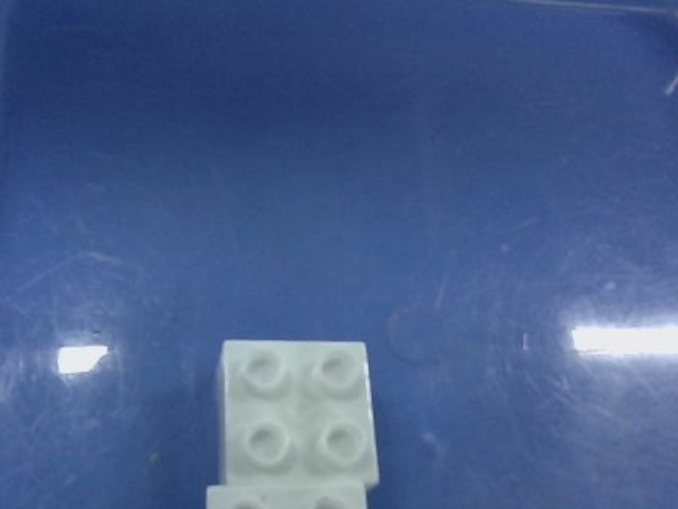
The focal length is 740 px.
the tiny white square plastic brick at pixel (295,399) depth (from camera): 16 cm
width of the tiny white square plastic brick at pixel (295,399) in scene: 3 cm
